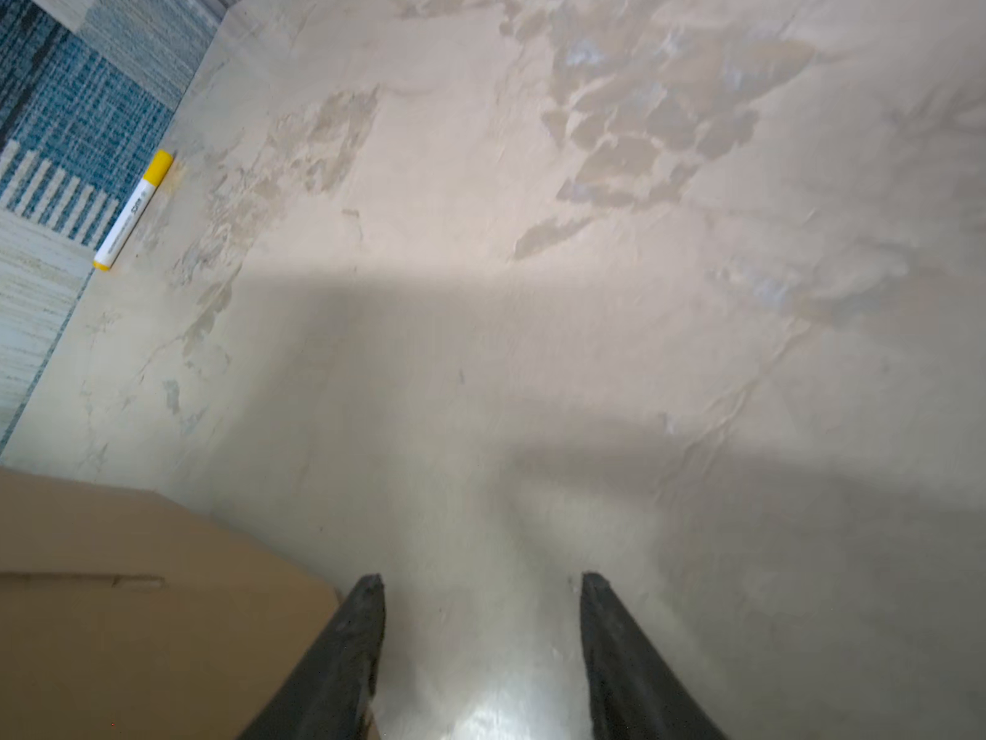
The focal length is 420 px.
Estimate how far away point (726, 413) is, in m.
0.118
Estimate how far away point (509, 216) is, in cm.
18.3
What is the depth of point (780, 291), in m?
0.121
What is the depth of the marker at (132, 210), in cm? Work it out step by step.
True size ≈ 13.7 cm
Endpoints: (98, 268), (167, 152)
Size in the image = √((167 − 98)² + (268 − 152)²) = 135 px
Distance = focal length × true size / size in the image = 420 × 13.7 / 135 = 42.6 cm
